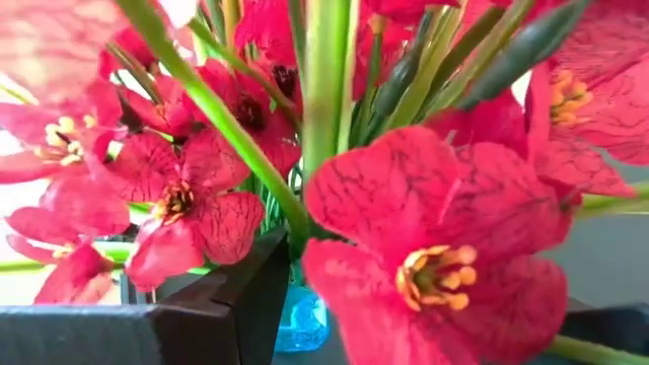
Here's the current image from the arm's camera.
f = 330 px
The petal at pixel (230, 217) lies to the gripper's left.
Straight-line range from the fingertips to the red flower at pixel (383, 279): 5.0 centimeters.
